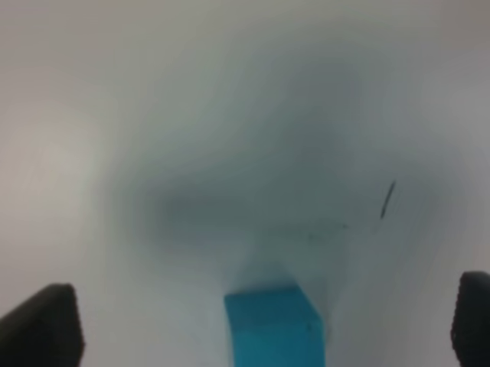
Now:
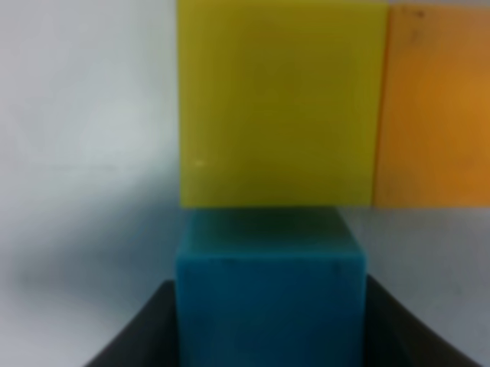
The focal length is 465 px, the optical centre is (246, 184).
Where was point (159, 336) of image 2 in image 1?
out of view
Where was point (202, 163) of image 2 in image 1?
out of view
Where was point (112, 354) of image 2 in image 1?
on the gripper
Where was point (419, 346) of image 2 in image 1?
on the gripper
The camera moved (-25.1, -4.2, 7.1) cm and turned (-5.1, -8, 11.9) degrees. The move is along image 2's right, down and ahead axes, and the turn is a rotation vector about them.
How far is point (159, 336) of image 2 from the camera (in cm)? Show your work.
Match in image 1: out of view, so can't triangulate
Estimated depth ~ 9.3 cm
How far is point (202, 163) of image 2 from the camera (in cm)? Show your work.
Match in image 1: out of view, so can't triangulate
Estimated depth ~ 9.5 cm
